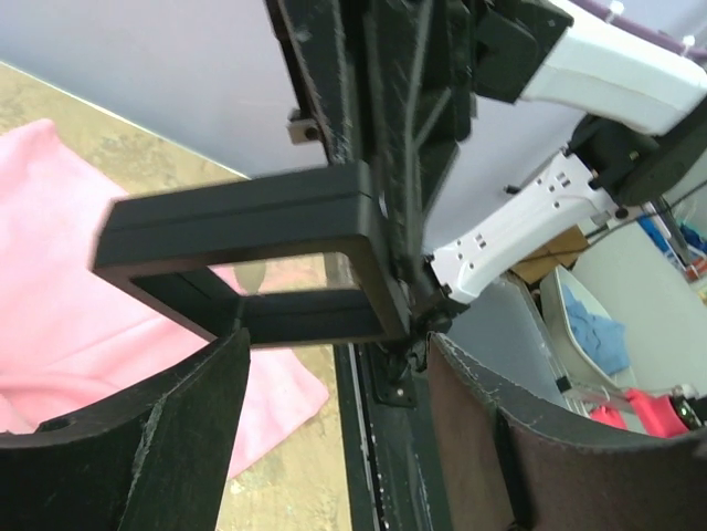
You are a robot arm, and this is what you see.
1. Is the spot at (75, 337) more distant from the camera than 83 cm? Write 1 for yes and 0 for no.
0
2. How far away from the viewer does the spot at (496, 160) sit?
It's 76.8 cm away.
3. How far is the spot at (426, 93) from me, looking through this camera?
Depth: 15.6 cm.
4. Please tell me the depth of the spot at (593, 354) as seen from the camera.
133.4 cm from the camera.
